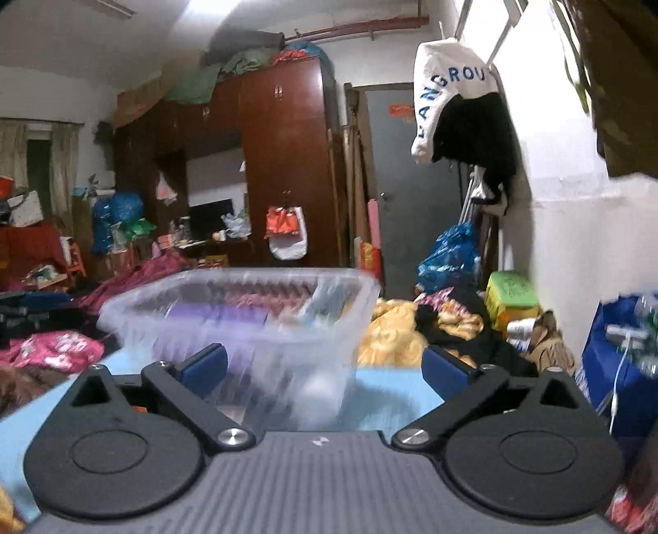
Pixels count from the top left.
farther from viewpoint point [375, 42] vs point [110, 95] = Point [110, 95].
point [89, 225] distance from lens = 8.9 ft.
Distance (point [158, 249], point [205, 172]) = 3.4 ft.
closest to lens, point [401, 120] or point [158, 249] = Point [401, 120].
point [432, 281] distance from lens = 4.8 ft.
